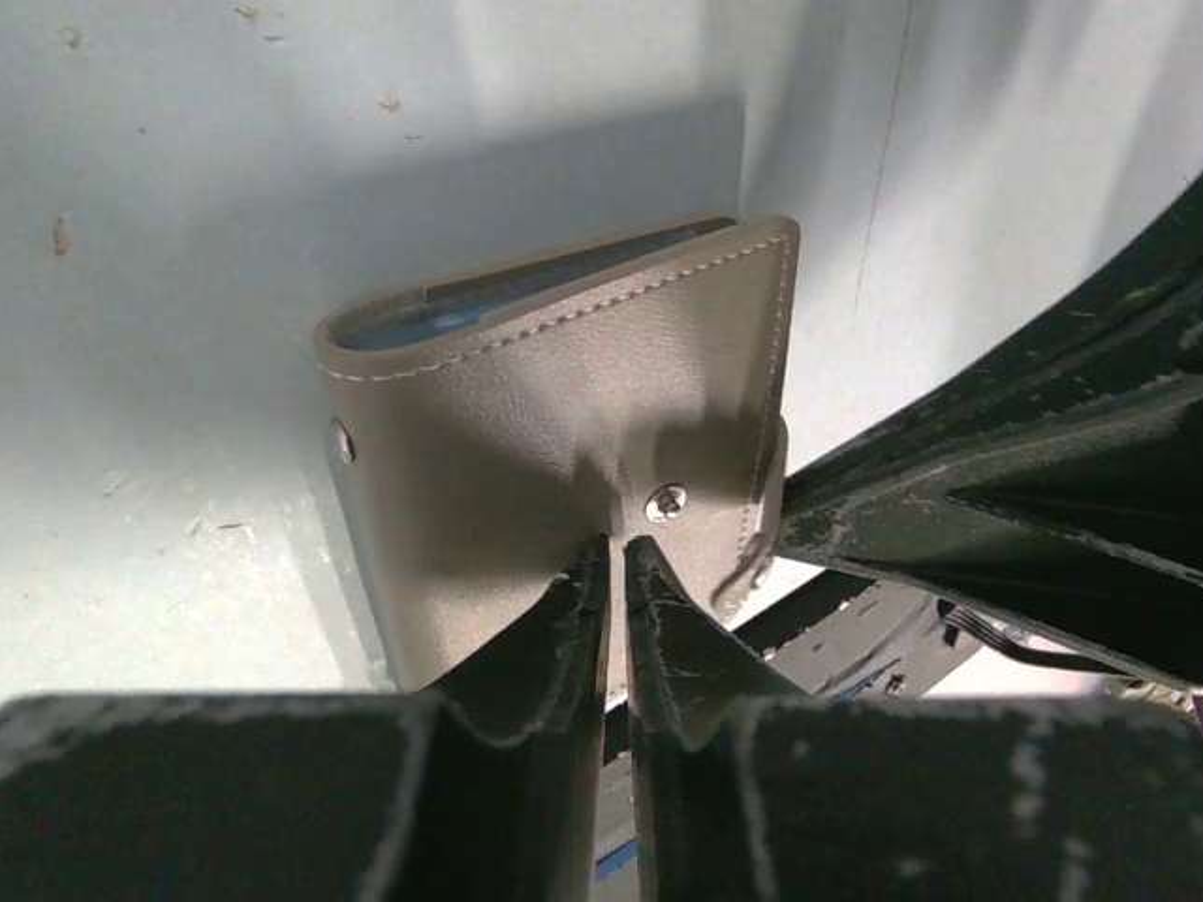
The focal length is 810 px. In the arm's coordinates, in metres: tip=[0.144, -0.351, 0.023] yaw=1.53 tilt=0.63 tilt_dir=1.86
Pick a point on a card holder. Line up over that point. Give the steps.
Card holder: pixel (557, 384)
Spot straight below the gripper: (566, 507)
Error right in the image ~ -0.010 m
Error up in the image ~ 0.043 m
Image right, in the arm's axes = (cos(yaw), sin(yaw)) = (cos(1.53), sin(1.53)) = (0.041, 0.999)
Image up, in the arm's axes = (-sin(yaw), cos(yaw)) = (-0.999, 0.041)
Move = error right * image right + error up * image up = -0.010 * (0.041, 0.999) + 0.043 * (-0.999, 0.041) = (-0.043, -0.008) m
New position = tip + move = (0.144, -0.351) + (-0.043, -0.008) = (0.101, -0.359) m
Distance to move = sqrt((-0.043)**2 + (-0.008)**2) = 0.044 m
Lined up to begin with (within 0.02 m)? 0.044 >= 0.02, so no
